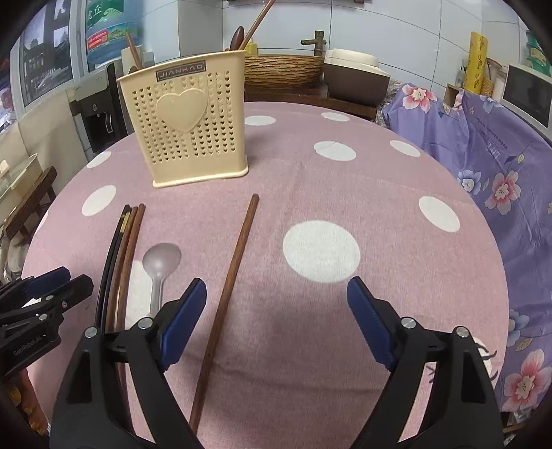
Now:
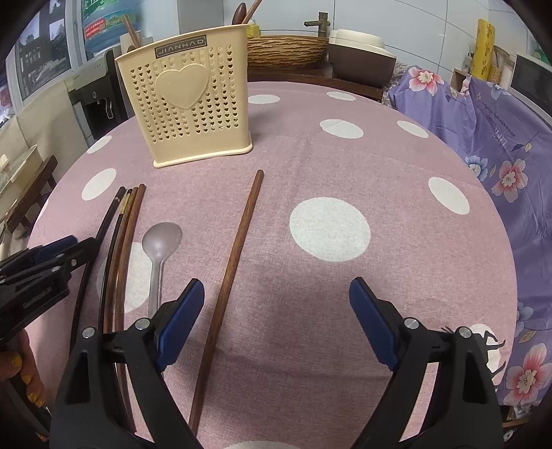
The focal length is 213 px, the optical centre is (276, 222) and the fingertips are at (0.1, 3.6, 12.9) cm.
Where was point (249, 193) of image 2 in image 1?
[245, 216]
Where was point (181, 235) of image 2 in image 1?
[180, 255]
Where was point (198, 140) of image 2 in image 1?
[196, 163]
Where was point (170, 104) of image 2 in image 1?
[170, 127]
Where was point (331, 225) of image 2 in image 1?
[323, 247]
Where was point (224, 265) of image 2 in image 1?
[221, 286]
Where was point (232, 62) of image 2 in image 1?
[230, 88]
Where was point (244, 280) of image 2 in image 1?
[239, 300]
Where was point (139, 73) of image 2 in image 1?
[141, 94]
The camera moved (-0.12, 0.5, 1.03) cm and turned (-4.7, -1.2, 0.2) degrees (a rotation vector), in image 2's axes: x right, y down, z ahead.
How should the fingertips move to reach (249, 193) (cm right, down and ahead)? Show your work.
Same point in image 1: (245, 216)
Lens distortion: small
Corrected for the turn = (245, 216) rotated by (4.7, 1.2, -0.2) degrees = (249, 199)
Parallax in y = 199 - 193 = 6 px, too small to triangulate
Estimated depth ≈ 20.3 cm
Right of the camera ≈ -2.7 cm
Down from the camera ≈ -2.9 cm
Offset = (right, down, depth) - fingertips = (-2.7, -2.9, 20.3) - (0.1, 3.6, 12.9) = (-2.8, -6.5, 7.4) cm
Between the fingers? no
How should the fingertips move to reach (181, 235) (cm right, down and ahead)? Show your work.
Same point in image 1: (180, 255)
Lens distortion: small
Corrected for the turn = (180, 255) rotated by (4.7, 1.2, -0.2) degrees = (186, 237)
Parallax in x = 186 - 181 = 5 px, too small to triangulate
Estimated depth ≈ 17.1 cm
Right of the camera ≈ -8.2 cm
Down from the camera ≈ 1.0 cm
Offset = (right, down, depth) - fingertips = (-8.2, 1.0, 17.1) - (0.1, 3.6, 12.9) = (-8.3, -2.6, 4.2) cm
Between the fingers? no
